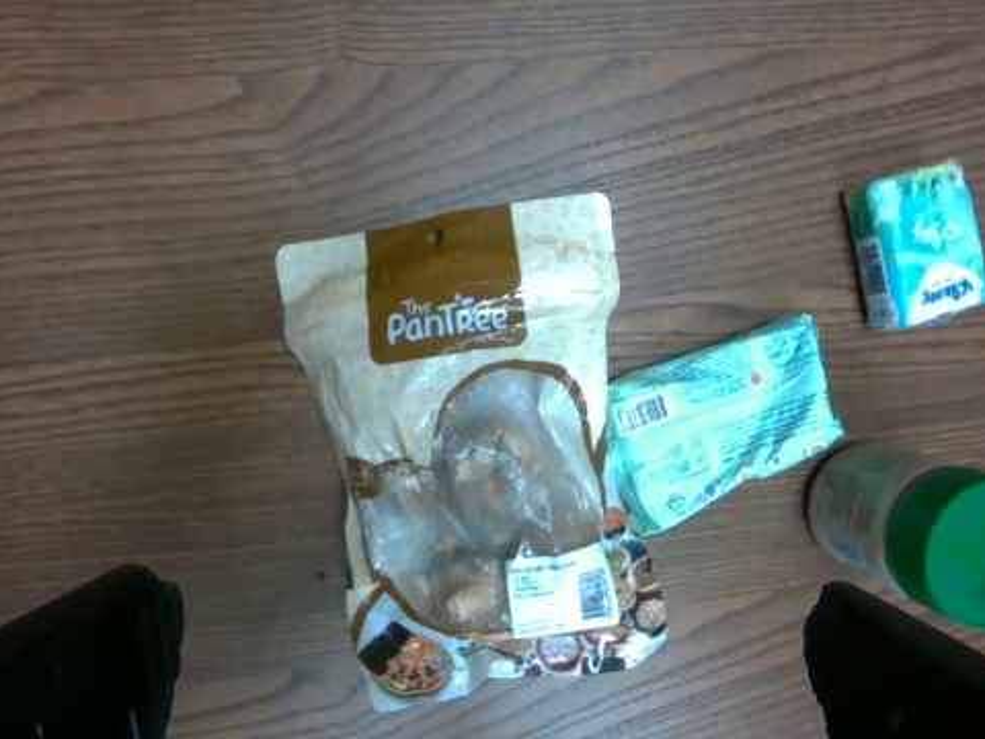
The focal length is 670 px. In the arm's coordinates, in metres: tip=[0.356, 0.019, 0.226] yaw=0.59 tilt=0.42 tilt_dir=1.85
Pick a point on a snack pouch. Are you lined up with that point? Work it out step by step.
Snack pouch: pixel (450, 306)
Where the gripper would land: (426, 423)
Offset right in the image ~ 0.010 m
Offset up in the image ~ 0.051 m
Image right, in the arm's axes = (cos(yaw), sin(yaw)) = (cos(0.59), sin(0.59)) = (0.831, 0.556)
Image up, in the arm's axes = (-sin(yaw), cos(yaw)) = (-0.556, 0.831)
Move = offset right * image right + offset up * image up = 0.010 * (0.831, 0.556) + 0.051 * (-0.556, 0.831) = (-0.020, 0.048) m
Goal = tip + move = (0.356, 0.019) + (-0.020, 0.048) = (0.336, 0.067) m
Length of the move = sqrt((-0.020)**2 + 0.048**2) = 0.052 m
Lined up (within 0.02 m)? 0.052 >= 0.02, so no
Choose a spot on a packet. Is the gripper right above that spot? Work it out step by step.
Packet: pixel (719, 413)
Where the gripper would land: (426, 423)
Offset right in the image ~ 0.142 m
Offset up in the image ~ 0.002 m
Image right, in the arm's axes = (cos(yaw), sin(yaw)) = (cos(0.59), sin(0.59)) = (0.831, 0.556)
Image up, in the arm's axes = (-sin(yaw), cos(yaw)) = (-0.556, 0.831)
Move = offset right * image right + offset up * image up = 0.142 * (0.831, 0.556) + 0.002 * (-0.556, 0.831) = (0.117, 0.081) m
Goal = tip + move = (0.356, 0.019) + (0.117, 0.081) = (0.473, 0.100) m
Length of the move = sqrt(0.117**2 + 0.081**2) = 0.142 m
Lined up (within 0.02 m)? 0.142 >= 0.02, so no
